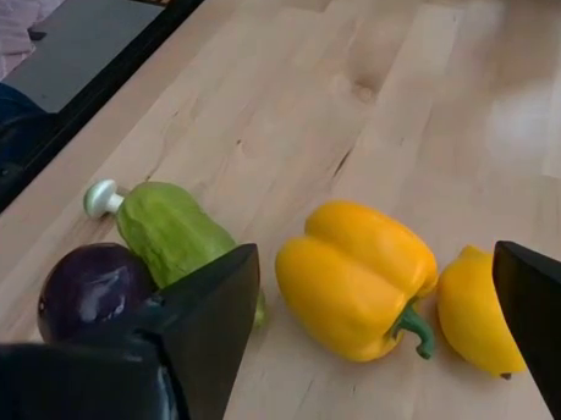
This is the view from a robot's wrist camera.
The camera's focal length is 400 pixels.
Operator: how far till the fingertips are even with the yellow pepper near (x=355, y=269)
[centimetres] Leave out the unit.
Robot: 7.5
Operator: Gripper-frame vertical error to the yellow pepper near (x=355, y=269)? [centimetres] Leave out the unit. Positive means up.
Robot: -4.3
